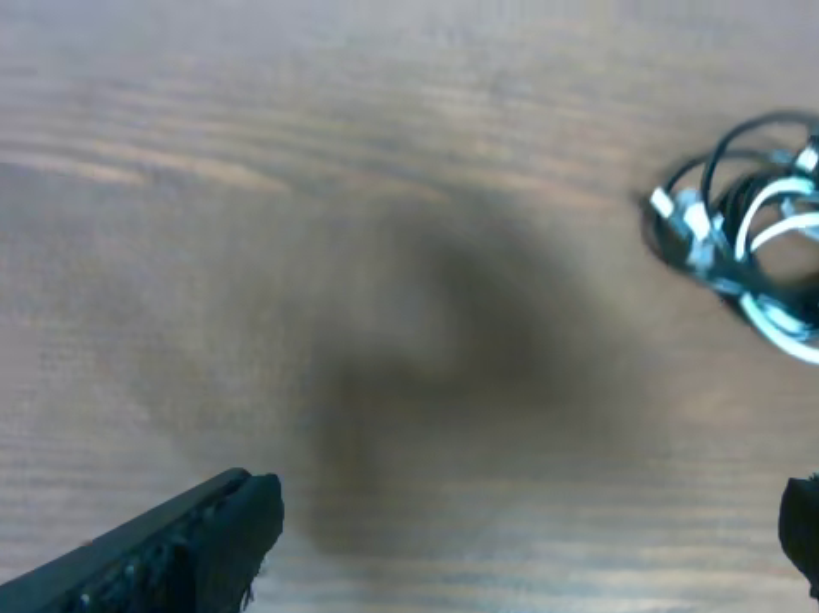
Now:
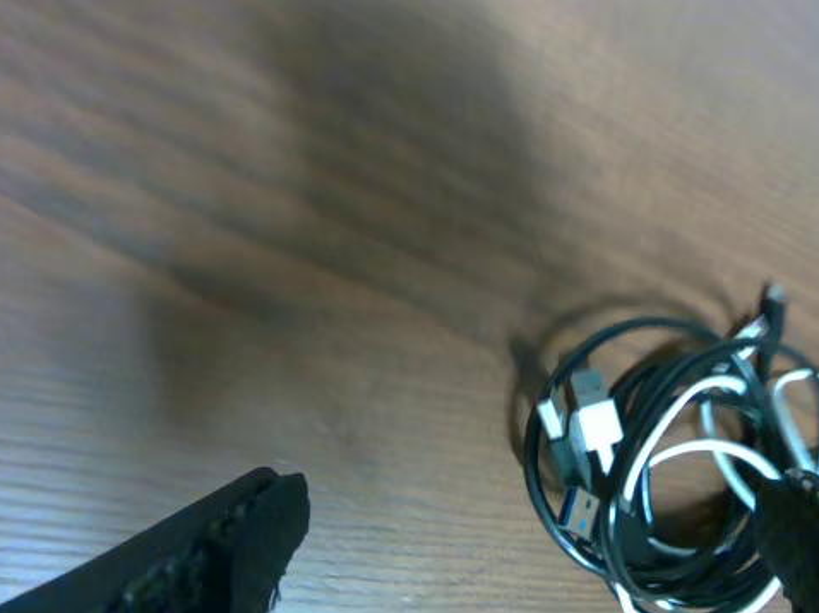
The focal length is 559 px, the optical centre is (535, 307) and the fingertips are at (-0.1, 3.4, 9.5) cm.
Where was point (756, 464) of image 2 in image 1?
out of view
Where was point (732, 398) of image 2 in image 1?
[802, 190]
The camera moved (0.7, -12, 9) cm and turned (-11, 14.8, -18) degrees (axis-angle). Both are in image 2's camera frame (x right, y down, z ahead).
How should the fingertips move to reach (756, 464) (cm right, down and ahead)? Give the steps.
Same point in image 1: out of view, so can't triangulate
Depth by eye ≈ 21.1 cm
Right of the camera = (x - centre x) × depth / focal length = (756 - 535) × 21.1 / 559 = 8.3 cm
Down from the camera = (y - centre y) × depth / focal length = (464 - 307) × 21.1 / 559 = 5.9 cm
From the fingertips = (right, down, depth) - fingertips = (8.3, 5.9, 21.1) - (-0.1, 3.4, 9.5) = (8.4, 2.5, 11.6) cm
If I closed now, would that point be between the fingertips? no
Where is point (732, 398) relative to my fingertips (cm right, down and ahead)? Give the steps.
Same point in image 1: (802, 190)
Lens distortion: small
Without the rotation = (802, 190) rotated by (11, -14.8, 18) degrees = (688, 154)
Disparity in y = 154 - 398 = -244 px
Pixels from centre = 154 - 307 = -153 px
Depth = (focal length × move down - pixels from centre × move ahead) / disparity = (559 × (-12) - (-153) × 9) / (-244) = (-6708 - (-1377)) / (-244) = -5331 / (-244) = 21.8 cm
Right of the camera = (x - centre x) × depth / focal length = (732 - 535) × 21.8 / 559 = 7.7 cm
Down from the camera = (y - centre y) × depth / focal length = (398 - 307) × 21.8 / 559 = 3.5 cm
From the fingertips = (right, down, depth) - fingertips = (7.7, 3.5, 21.8) - (-0.1, 3.4, 9.5) = (7.8, 0.1, 12.3) cm
If I closed now, would that point be between the fingertips? no
